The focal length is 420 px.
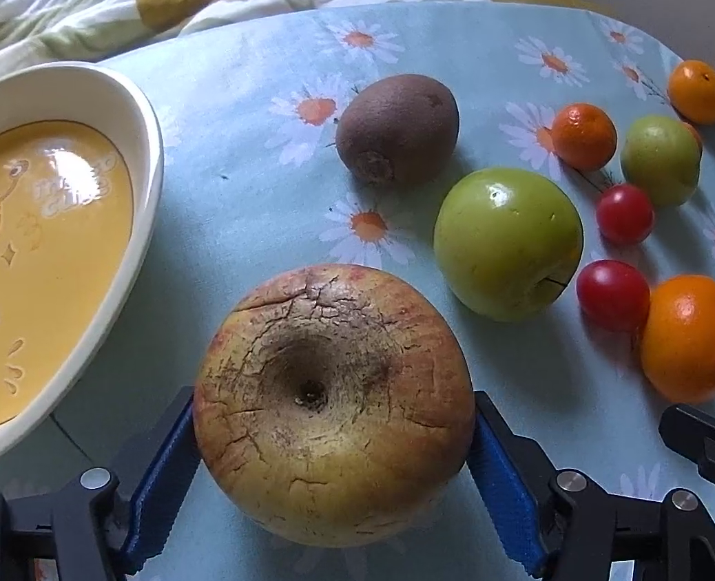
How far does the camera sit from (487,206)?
0.128 meters

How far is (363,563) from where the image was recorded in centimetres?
12.0

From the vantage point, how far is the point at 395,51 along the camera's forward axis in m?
0.231

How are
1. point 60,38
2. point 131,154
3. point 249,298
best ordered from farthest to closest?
1. point 60,38
2. point 131,154
3. point 249,298

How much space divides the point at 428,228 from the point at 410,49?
136 mm

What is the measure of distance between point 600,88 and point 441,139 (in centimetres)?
19.5

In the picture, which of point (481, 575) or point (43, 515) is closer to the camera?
point (43, 515)

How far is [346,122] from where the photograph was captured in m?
0.165

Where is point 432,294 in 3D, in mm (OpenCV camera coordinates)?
(29, 2, 164)

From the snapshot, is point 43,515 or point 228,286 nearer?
point 43,515

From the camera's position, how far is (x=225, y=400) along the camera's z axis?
3.48 inches

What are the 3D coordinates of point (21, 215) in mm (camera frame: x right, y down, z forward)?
(-153, -34, 147)

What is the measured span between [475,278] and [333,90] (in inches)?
5.36

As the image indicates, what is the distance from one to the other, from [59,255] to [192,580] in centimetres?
13.5

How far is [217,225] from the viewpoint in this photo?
0.543 feet

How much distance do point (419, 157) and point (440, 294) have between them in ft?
0.179

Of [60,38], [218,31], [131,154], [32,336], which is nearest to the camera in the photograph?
[32,336]

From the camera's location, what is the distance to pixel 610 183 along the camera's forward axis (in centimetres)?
20.9

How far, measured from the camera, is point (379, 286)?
0.098 meters

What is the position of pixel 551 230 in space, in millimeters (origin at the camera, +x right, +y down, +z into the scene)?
(62, -19, 124)

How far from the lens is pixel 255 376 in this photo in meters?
0.089

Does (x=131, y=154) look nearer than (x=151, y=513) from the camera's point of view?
No

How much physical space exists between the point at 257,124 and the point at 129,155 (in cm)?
6.4
